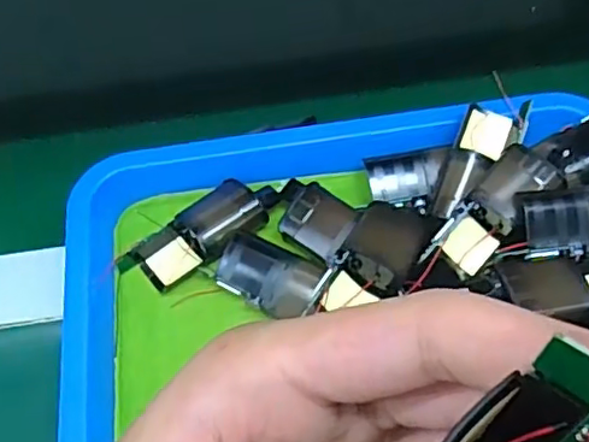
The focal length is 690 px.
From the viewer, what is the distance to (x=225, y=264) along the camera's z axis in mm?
386

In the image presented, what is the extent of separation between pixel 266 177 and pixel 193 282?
0.274 ft

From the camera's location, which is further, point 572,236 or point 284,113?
point 284,113

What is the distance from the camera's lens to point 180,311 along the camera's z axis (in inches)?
15.47

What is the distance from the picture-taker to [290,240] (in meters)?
0.40

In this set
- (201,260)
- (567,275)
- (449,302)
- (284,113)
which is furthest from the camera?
(284,113)

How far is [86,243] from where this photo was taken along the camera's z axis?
0.39 m

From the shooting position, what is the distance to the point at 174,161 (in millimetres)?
424

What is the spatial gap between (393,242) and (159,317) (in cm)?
13.8

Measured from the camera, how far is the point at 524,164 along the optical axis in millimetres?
376

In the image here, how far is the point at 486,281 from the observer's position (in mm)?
350

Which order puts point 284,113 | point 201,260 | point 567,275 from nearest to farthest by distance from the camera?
point 567,275 → point 201,260 → point 284,113

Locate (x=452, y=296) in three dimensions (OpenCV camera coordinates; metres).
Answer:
(0.028, 0.014, 0.125)

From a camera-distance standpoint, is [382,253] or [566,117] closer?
[382,253]

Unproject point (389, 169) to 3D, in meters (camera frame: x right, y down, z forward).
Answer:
(0.056, -0.031, 0.412)

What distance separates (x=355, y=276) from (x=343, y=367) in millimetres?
234

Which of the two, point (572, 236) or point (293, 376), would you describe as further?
point (572, 236)

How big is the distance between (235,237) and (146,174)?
74 millimetres

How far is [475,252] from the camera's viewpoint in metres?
0.38

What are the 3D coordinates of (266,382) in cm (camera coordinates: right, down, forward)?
(-0.5, 3.1, 13.5)

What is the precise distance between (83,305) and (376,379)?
0.27m

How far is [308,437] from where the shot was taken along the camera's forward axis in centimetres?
14.1
